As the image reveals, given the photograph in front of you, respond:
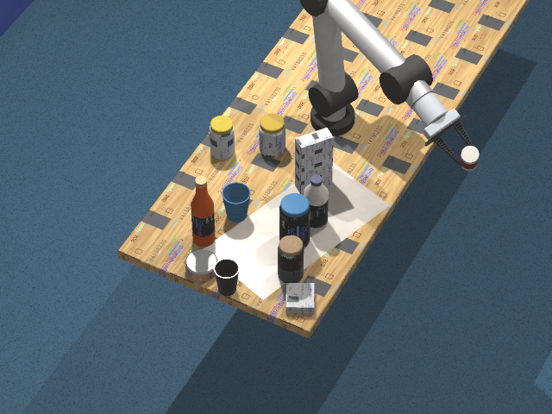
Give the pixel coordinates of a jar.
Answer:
[295,217]

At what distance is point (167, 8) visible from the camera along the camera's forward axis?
6.554m

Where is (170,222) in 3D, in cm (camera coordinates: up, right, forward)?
(-4.3, -28.2, 489.7)

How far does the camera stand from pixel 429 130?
4674 mm

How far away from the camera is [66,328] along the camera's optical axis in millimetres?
5612

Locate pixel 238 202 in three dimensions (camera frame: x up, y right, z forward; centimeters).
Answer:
(1.3, -10.1, 491.4)

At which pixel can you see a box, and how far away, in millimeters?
[300,298], 4692 millimeters

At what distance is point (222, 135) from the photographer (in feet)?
16.313

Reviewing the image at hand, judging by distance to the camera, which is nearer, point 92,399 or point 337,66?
point 337,66

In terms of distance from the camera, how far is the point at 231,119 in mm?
5148

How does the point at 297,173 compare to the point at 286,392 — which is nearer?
the point at 297,173

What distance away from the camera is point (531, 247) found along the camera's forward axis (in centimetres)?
581.6

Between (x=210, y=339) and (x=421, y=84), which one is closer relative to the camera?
(x=421, y=84)

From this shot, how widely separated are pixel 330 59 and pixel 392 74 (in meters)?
0.295

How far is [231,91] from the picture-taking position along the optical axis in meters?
6.277

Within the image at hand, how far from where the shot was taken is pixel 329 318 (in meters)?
5.633

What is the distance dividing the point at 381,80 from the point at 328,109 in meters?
0.314

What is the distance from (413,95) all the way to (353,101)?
0.398 m

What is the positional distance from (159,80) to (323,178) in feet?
4.938
